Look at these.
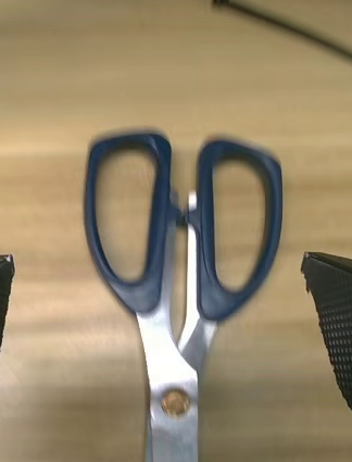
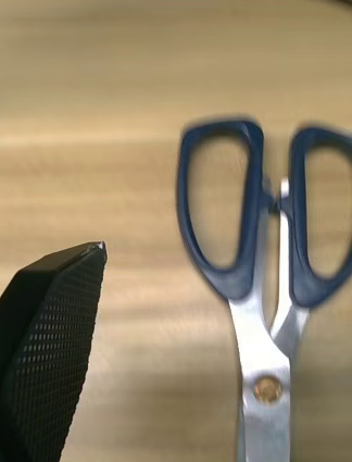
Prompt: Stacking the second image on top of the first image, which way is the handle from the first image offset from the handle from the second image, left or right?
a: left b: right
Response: a: left

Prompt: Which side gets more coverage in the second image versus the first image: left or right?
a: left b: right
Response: a: left

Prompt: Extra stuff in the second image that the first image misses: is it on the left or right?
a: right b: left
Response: b: left

